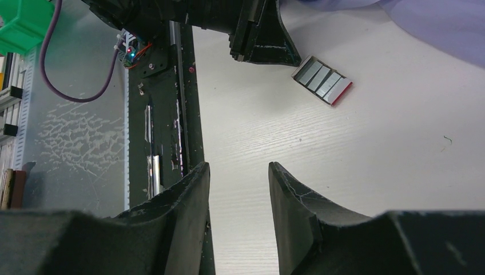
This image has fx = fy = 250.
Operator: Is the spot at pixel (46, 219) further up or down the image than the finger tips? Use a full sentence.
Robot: The spot at pixel (46, 219) is further down in the image.
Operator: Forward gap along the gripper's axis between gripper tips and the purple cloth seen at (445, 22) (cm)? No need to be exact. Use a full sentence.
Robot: The remaining forward travel before the fingers are even with the purple cloth seen at (445, 22) is 19cm.
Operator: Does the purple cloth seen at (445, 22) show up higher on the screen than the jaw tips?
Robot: Yes.
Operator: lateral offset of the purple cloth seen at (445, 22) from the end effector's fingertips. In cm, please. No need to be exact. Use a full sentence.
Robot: The left-right offset of the purple cloth seen at (445, 22) with respect to the end effector is 22cm right.
